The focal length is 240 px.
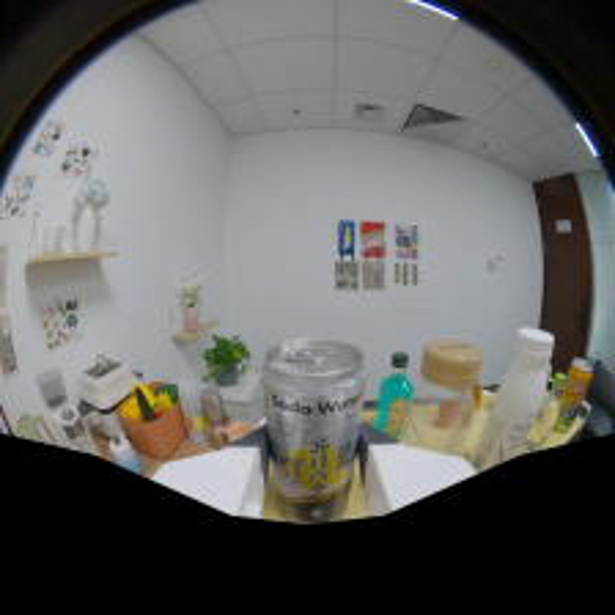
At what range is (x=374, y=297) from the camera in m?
1.91

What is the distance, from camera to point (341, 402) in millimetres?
104

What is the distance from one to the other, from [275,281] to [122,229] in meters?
1.31

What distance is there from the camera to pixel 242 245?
1.90m

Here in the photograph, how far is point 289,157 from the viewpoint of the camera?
174.4 cm

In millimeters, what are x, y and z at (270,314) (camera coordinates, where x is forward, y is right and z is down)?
(1982, -310, 43)

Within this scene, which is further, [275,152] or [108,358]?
[275,152]

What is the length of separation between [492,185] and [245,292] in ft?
8.90

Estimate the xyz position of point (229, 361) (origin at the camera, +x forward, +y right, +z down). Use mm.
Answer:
(1283, -442, 293)

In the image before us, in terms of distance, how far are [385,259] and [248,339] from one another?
1.34m

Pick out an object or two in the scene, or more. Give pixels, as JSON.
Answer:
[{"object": "silver soda-water can", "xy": [314, 429]}]

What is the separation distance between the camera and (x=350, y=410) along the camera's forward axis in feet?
0.35

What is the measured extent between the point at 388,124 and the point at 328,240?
123.2 centimetres

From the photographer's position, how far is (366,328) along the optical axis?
195.5cm

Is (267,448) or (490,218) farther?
(490,218)

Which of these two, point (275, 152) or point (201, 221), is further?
point (275, 152)

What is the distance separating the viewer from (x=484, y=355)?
1933 mm

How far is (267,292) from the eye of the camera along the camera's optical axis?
1951 millimetres
